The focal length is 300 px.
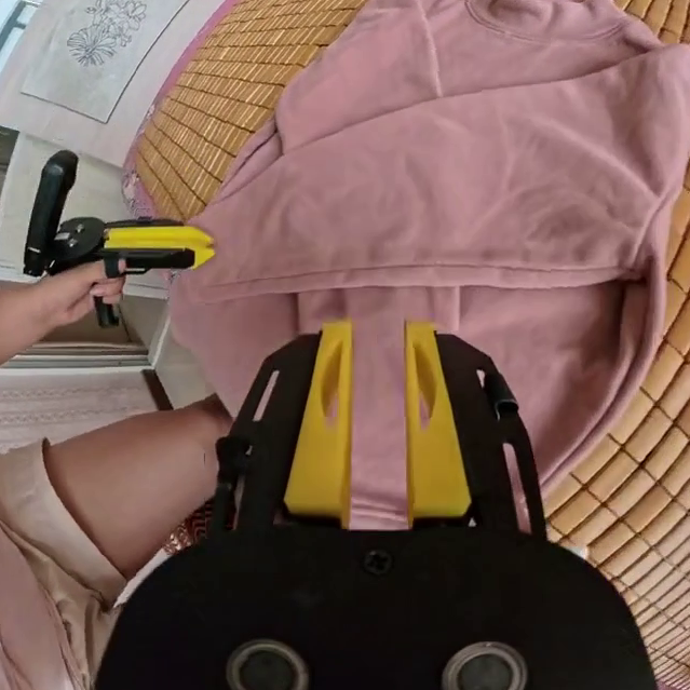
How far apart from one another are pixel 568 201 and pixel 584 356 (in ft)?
0.383

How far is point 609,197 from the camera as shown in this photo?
149mm

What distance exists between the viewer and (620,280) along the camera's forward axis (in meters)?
0.156

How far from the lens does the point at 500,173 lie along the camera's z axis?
0.632 feet

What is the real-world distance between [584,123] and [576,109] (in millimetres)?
15

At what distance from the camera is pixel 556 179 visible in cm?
17.3

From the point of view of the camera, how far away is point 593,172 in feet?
0.497

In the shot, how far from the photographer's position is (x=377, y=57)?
0.233 metres

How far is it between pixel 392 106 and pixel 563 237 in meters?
0.207

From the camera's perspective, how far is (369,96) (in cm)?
25.1

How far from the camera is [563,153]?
0.534 ft

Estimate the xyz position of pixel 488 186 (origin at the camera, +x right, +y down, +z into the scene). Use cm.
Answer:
(10.9, -12.2, 19.6)

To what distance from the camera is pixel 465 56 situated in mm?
189

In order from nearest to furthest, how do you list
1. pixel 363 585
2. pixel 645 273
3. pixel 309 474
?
1. pixel 363 585
2. pixel 309 474
3. pixel 645 273

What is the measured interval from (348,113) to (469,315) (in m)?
0.248

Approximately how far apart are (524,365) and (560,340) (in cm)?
3.3

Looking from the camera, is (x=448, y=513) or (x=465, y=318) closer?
(x=448, y=513)

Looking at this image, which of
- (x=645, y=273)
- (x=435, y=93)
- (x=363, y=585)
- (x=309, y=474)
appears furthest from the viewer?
(x=435, y=93)

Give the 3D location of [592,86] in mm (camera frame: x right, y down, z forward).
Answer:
(199, -210, 133)

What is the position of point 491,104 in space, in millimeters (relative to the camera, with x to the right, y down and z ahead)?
(117, -197, 179)

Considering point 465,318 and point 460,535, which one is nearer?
point 460,535

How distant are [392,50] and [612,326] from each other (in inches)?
13.38

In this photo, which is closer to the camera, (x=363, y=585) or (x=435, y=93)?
(x=363, y=585)
